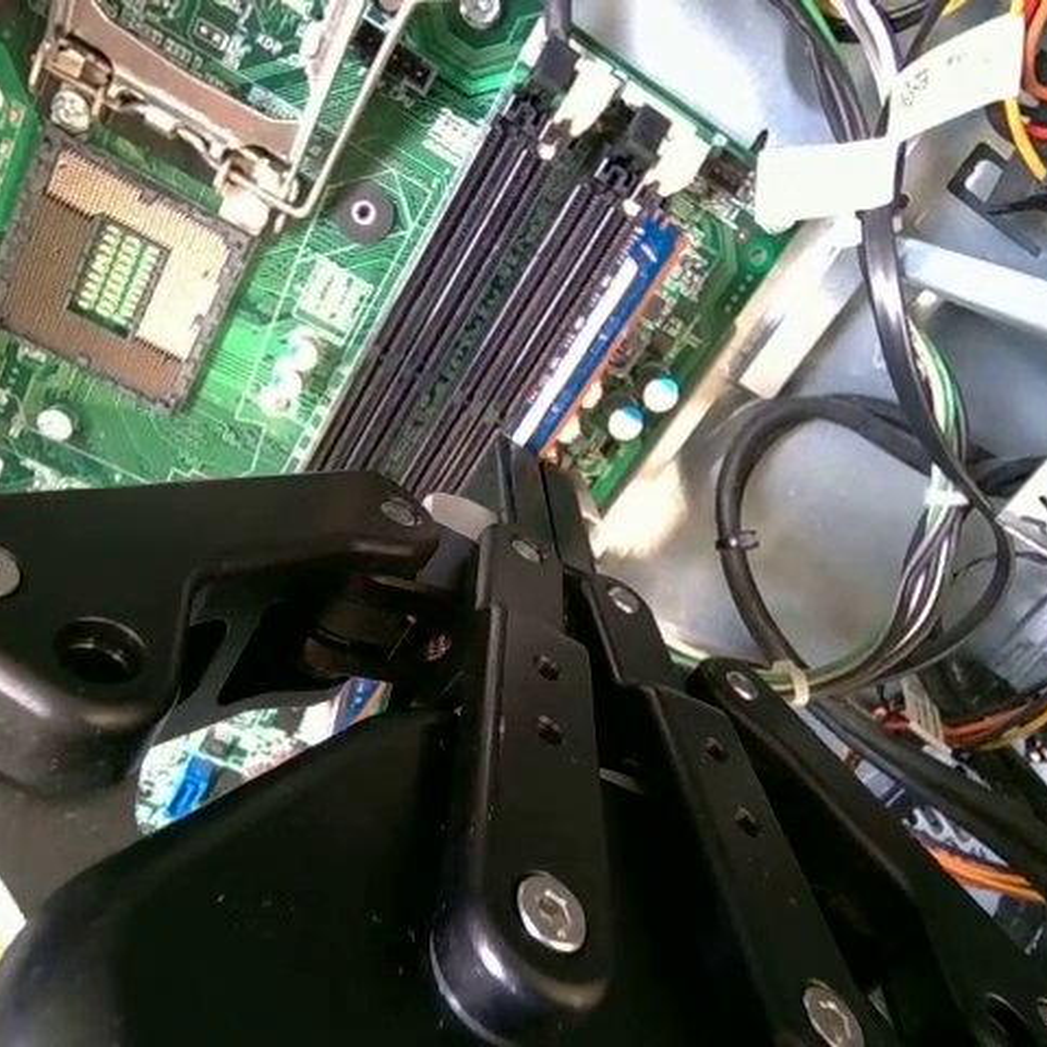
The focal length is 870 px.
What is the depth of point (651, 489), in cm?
22.0
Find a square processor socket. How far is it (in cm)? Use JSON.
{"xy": [121, 278], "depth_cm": 17.7}
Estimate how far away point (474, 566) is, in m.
0.117
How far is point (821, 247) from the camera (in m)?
0.188
